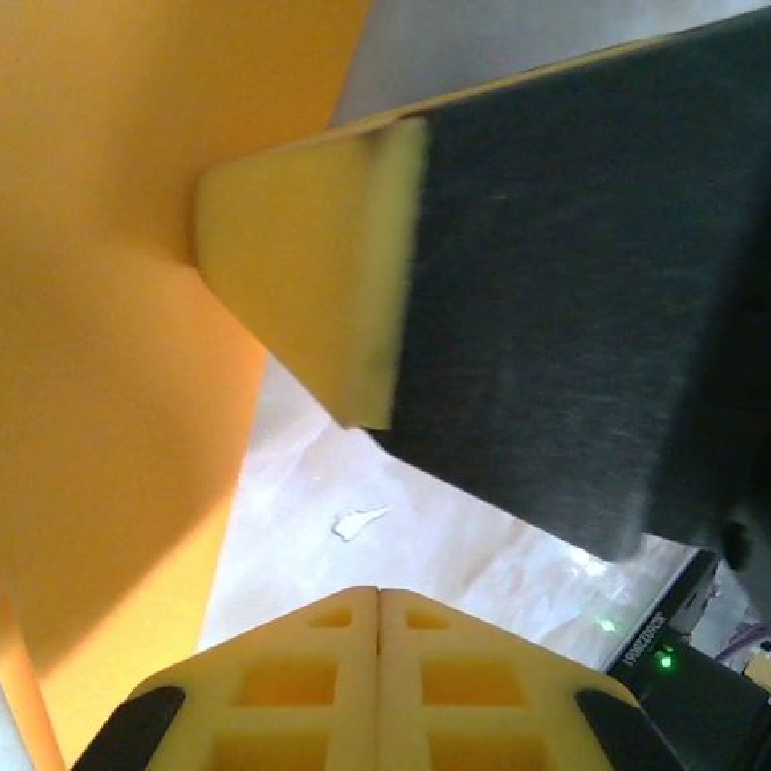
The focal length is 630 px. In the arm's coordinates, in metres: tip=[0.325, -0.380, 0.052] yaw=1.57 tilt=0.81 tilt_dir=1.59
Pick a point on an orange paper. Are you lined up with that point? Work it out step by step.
Orange paper: at (79, 386)
Where the gripper would land if lowered straight down: (246, 524)
Offset right in the image ~ -0.023 m
Offset up in the image ~ 0.035 m
Image right, in the arm's axes = (cos(yaw), sin(yaw)) = (cos(1.57), sin(1.57)) = (0.001, 1.000)
Image up, in the arm's axes = (-sin(yaw), cos(yaw)) = (-1.000, 0.001)
Move = offset right * image right + offset up * image up = -0.023 * (0.001, 1.000) + 0.035 * (-1.000, 0.001) = (-0.035, -0.023) m
New position = tip + move = (0.325, -0.380) + (-0.035, -0.023) = (0.290, -0.403) m
Length of the move = sqrt((-0.035)**2 + (-0.023)**2) = 0.042 m
Lined up (within 0.02 m)? 0.042 >= 0.02, so no
